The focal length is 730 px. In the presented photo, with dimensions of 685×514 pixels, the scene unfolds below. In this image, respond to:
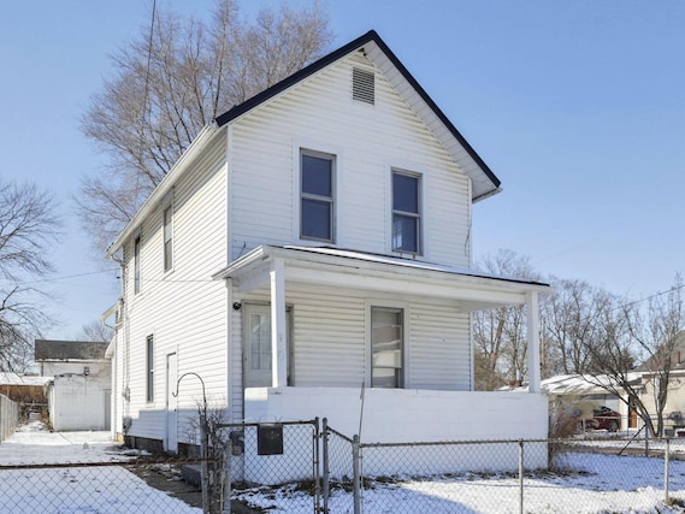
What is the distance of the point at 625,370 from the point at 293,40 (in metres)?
16.3

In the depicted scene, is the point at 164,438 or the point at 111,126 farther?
the point at 111,126

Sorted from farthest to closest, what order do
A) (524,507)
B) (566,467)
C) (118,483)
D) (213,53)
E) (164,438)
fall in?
(213,53) → (164,438) → (566,467) → (118,483) → (524,507)

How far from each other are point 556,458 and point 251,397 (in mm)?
5825

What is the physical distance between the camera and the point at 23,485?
1050 centimetres

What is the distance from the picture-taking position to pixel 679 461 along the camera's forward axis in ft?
48.2

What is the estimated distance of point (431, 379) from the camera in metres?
13.9

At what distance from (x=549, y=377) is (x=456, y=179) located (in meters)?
31.2

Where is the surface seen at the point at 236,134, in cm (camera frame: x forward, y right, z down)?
(1228, -178, -207)

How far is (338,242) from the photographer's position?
1310 cm

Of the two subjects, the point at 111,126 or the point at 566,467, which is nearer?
the point at 566,467

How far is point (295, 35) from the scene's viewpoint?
2675 cm

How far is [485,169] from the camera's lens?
1465 centimetres

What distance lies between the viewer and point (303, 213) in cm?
1301

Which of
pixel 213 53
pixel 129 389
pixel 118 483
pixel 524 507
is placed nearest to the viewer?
pixel 524 507

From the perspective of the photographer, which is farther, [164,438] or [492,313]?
[492,313]

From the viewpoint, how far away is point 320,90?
1343 centimetres

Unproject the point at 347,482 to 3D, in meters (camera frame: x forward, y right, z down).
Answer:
(10.29, 0.07, 3.18)

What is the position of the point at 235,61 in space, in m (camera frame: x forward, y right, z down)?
(26.18, -3.85, -7.01)

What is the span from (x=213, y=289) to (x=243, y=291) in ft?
2.97

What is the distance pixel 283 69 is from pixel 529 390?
16.9m

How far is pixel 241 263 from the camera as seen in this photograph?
1102 centimetres

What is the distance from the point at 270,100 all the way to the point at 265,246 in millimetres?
3395
